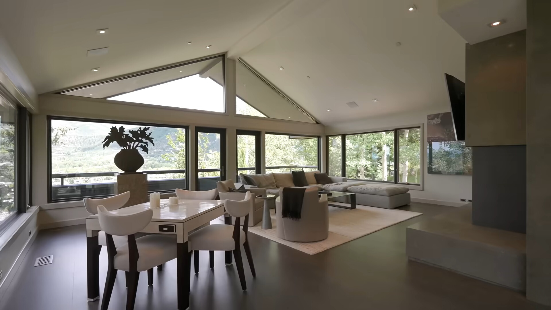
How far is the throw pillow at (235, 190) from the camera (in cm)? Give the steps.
Edge pixels: (228, 190), (247, 190)
True span ≈ 36.4 cm
Apparent span = 247 - 228 = 19 px
Focal length ≈ 270 px
Depth = focal length · true span / apparent span = 270 · 36.4 / 19 = 517.3 cm
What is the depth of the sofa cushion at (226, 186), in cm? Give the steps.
Edge pixels: (216, 188), (234, 184)
True span ≈ 35.2 cm
Apparent span = √((234 - 216)² + (188 - 184)²) = 18 px
Depth = focal length · true span / apparent span = 270 · 35.2 / 18 = 528.0 cm
